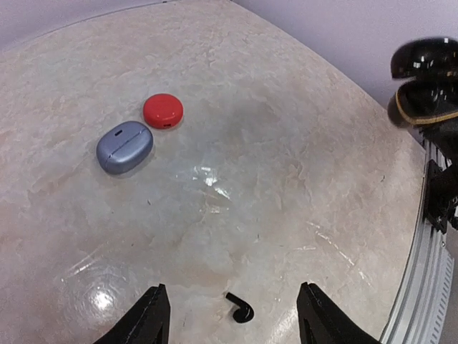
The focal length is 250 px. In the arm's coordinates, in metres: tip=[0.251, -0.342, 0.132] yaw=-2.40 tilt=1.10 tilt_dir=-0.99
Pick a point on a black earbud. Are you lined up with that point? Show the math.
Black earbud: pixel (244, 314)
Spot straight below the gripper: (191, 313)
Gap right in the image ≈ 0.045 m
Gap up in the image ≈ -0.001 m
Image right, in the arm's axes = (cos(yaw), sin(yaw)) = (cos(-2.40), sin(-2.40)) = (-0.737, -0.675)
Image up, in the arm's axes = (-sin(yaw), cos(yaw)) = (0.675, -0.737)
Move = gap right · image right + gap up · image up = 0.045 · (-0.737, -0.675) + (-0.001) · (0.675, -0.737) = (-0.034, -0.030) m
Target = tip + move = (0.251, -0.342) + (-0.034, -0.030) = (0.217, -0.372) m
Length of the move = √((-0.034)² + (-0.030)²) = 0.045 m
Lined up (within 0.02 m)? 0.045 ≥ 0.02, so no
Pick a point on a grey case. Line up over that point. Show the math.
Grey case: pixel (126, 145)
Spot straight below the gripper: (191, 313)
Gap right in the image ≈ -0.076 m
Gap up in the image ≈ 0.145 m
Image right, in the arm's axes = (cos(yaw), sin(yaw)) = (cos(-2.40), sin(-2.40)) = (-0.737, -0.675)
Image up, in the arm's axes = (-sin(yaw), cos(yaw)) = (0.675, -0.737)
Move = gap right · image right + gap up · image up = -0.076 · (-0.737, -0.675) + 0.145 · (0.675, -0.737) = (0.154, -0.056) m
Target = tip + move = (0.251, -0.342) + (0.154, -0.056) = (0.405, -0.398) m
Length of the move = √(0.154² + (-0.056)²) = 0.164 m
Already lined up (within 0.02 m)? 0.164 ≥ 0.02, so no
